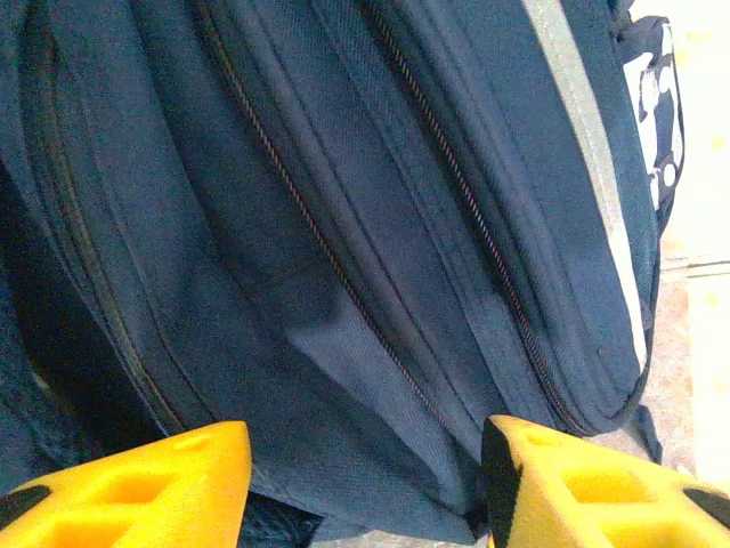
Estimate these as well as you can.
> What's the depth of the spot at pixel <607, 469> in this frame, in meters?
Roughly 0.069 meters.
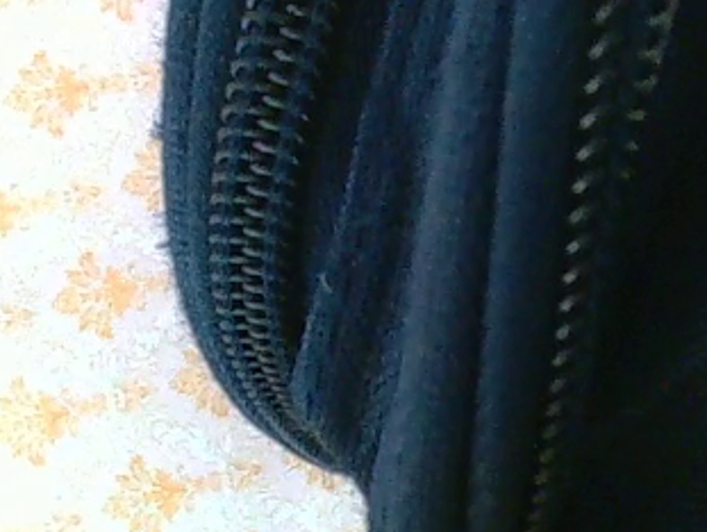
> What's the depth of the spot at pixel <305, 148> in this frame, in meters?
Roughly 0.082 meters.
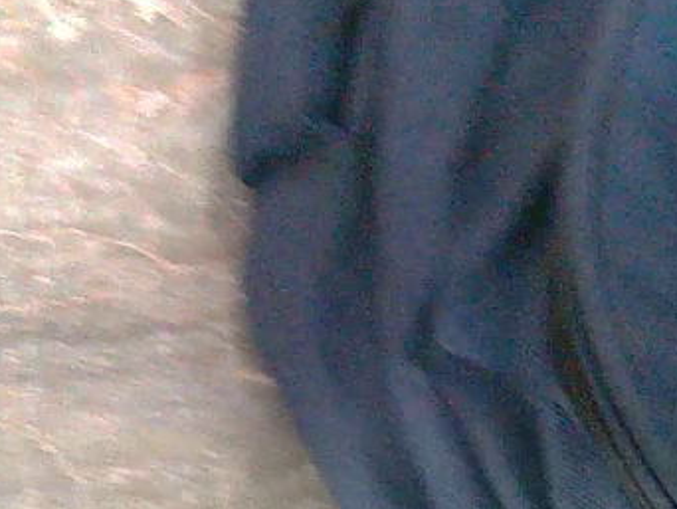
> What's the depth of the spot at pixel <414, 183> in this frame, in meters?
Roughly 0.148 meters.
